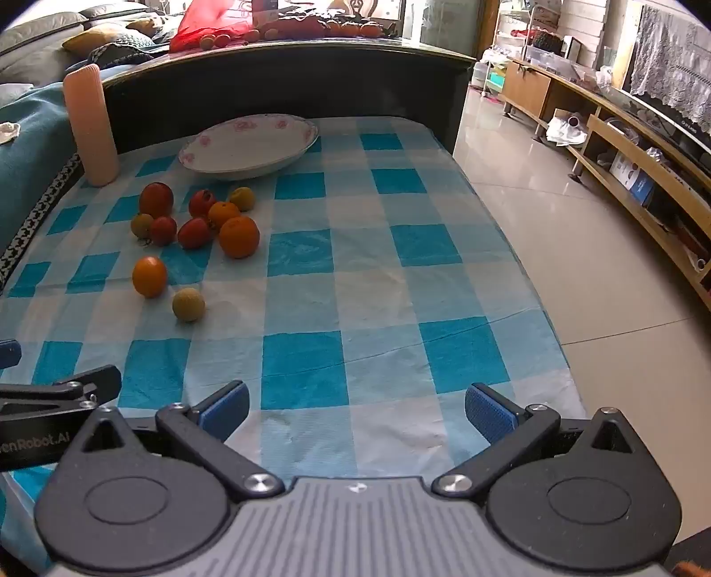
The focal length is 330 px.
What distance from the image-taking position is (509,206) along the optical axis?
0.90 meters

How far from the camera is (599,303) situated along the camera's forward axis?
0.66 m

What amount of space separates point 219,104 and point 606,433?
56.0 centimetres

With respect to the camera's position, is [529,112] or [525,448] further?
[529,112]

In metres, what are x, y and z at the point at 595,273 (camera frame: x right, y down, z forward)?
(0.659, -0.097, 0.736)

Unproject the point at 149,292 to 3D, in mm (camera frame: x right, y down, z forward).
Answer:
(-168, -13, 231)

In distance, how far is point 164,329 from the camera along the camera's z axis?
8.77 inches

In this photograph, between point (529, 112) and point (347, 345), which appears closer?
point (347, 345)

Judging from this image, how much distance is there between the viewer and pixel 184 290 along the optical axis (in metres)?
0.22

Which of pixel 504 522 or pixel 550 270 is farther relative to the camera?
pixel 550 270

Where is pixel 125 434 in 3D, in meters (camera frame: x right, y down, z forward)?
(-0.057, 0.031, 0.063)

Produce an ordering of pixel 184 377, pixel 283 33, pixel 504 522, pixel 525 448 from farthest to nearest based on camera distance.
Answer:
pixel 283 33 → pixel 184 377 → pixel 525 448 → pixel 504 522

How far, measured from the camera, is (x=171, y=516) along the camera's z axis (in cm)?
4.0

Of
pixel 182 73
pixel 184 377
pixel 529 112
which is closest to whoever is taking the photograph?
pixel 184 377

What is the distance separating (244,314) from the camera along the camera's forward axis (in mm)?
236

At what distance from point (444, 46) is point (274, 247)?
2892 millimetres

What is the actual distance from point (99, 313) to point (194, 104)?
1.190ft

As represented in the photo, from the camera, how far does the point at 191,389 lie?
0.641 ft

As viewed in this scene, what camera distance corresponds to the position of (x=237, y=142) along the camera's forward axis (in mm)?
404

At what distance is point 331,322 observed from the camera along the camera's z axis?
0.772 ft

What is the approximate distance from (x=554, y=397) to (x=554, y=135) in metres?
1.40

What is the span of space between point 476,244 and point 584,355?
482mm

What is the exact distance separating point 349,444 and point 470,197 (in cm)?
29.6
